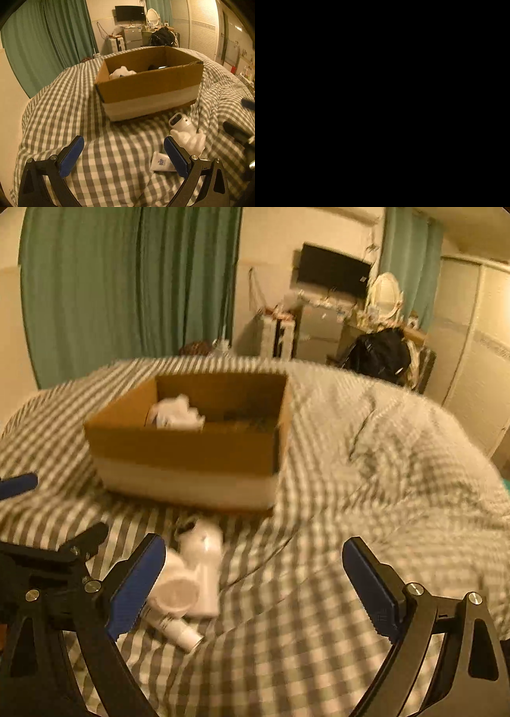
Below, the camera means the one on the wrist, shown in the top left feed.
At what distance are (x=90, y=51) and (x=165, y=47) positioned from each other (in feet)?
7.27

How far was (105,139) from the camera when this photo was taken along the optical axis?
159 mm

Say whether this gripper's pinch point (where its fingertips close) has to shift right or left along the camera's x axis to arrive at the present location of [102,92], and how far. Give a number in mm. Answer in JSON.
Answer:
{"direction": "left", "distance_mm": 34}

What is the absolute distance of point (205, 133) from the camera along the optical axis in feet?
0.51

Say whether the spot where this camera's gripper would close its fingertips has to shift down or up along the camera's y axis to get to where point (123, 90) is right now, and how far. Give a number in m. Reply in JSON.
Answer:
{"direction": "up", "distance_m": 0.064}

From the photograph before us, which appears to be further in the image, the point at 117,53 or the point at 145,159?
the point at 117,53

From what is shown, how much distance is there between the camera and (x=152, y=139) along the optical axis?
16.3cm

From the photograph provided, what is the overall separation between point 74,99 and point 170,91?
236mm

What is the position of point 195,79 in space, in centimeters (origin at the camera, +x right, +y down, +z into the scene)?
(14.2, -5.8, 15.0)

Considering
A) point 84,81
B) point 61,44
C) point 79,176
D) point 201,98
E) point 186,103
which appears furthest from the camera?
point 61,44

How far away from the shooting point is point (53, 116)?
19.1 centimetres

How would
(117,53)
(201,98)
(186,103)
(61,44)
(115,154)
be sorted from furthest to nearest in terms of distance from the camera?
(61,44)
(117,53)
(201,98)
(186,103)
(115,154)

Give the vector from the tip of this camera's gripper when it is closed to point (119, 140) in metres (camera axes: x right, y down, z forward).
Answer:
(-0.007, 0.017, 0.024)

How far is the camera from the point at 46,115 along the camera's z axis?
182 mm

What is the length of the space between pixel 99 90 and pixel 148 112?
10.4 cm

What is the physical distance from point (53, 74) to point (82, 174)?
5.653 feet

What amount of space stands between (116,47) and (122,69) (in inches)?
68.57

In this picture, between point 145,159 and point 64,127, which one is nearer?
point 145,159

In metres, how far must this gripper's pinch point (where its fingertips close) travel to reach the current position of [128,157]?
0.04

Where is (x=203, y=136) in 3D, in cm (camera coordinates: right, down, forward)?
(12.0, 4.2, 10.7)

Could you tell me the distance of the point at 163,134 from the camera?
0.17 m

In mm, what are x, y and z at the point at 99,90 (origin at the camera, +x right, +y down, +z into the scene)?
(-39, -30, 153)

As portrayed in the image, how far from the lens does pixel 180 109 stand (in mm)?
216

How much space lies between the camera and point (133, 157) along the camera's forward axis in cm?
13.5

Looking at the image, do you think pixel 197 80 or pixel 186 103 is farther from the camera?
pixel 186 103

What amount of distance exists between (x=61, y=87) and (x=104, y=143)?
235mm

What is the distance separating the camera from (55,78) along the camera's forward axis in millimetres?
1275
